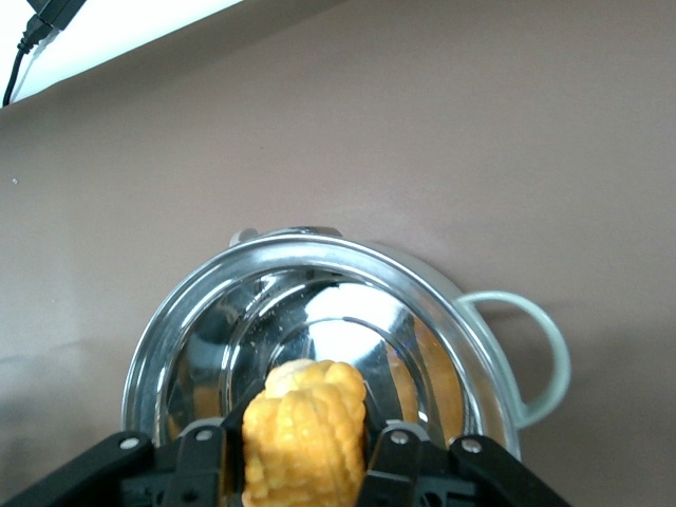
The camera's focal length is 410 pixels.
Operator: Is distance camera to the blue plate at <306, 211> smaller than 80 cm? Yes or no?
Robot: no blue plate in this image
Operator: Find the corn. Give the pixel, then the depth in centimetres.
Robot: <305, 433>, 11.9 cm
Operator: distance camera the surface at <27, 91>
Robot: 51.4 cm
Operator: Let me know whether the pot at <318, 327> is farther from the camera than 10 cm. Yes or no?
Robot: yes
